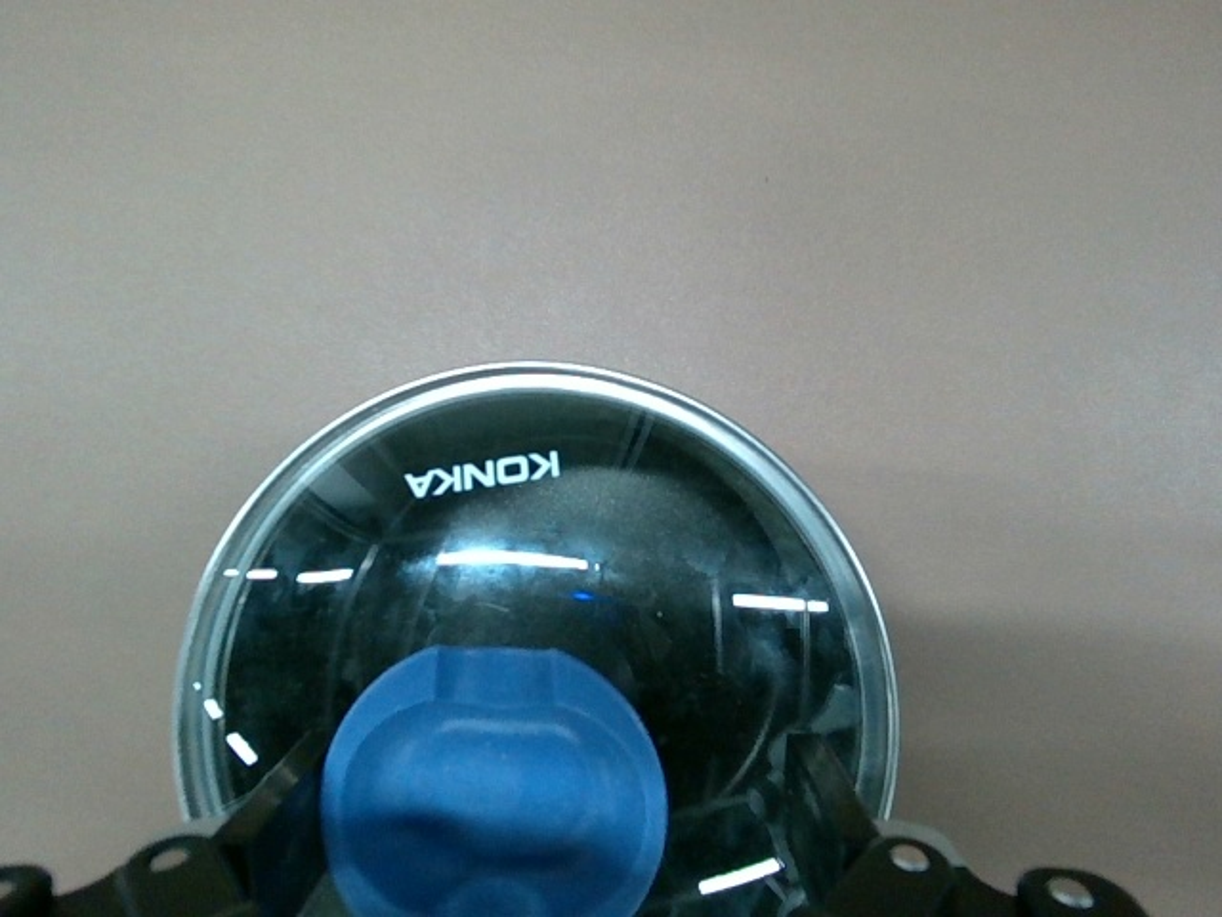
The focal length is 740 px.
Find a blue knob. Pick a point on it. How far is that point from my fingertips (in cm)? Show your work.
Where the fingertips would meet: pixel (570, 746), depth ~ 16.4 cm
Blue knob: pixel (493, 784), depth ~ 12.8 cm
Ahead = object depth - fingertip depth = 12.8 - 16.4 = -3.6 cm
Right of the fingertips ~ -1.1 cm
Down from the fingertips ~ -0.7 cm
Distance = sqrt(ahead**2 + right**2 + down**2) = sqrt((-3.6)**2 + (-1.1)**2 + (-0.7)**2) = 3.8 cm
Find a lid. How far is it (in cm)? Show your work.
Location: (579, 511)
Edge pixels: (215, 555), (894, 699)
Span in pixels = sqrt((894 - 215)**2 + (699 - 555)**2) = 694 px
Physical span ~ 16.7 cm
Distance = focal length * physical span / span in pixels = 740 * 16.7 / 694 = 17.8 cm
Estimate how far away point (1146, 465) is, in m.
0.252
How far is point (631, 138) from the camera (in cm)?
26.1
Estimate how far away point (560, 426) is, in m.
0.183
